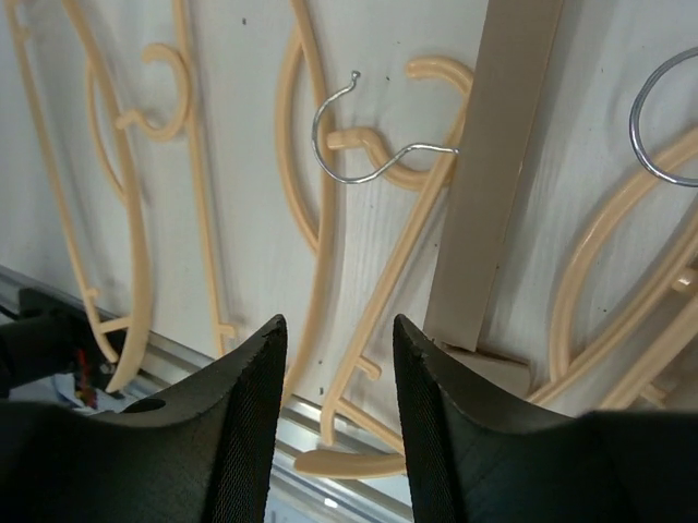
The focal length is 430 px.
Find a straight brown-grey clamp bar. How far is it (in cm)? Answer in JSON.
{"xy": [519, 27], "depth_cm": 16.8}
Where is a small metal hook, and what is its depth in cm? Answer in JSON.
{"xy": [340, 93], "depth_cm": 23.2}
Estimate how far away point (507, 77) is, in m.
0.175
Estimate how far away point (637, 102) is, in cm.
16.3
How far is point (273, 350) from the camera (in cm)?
11.7
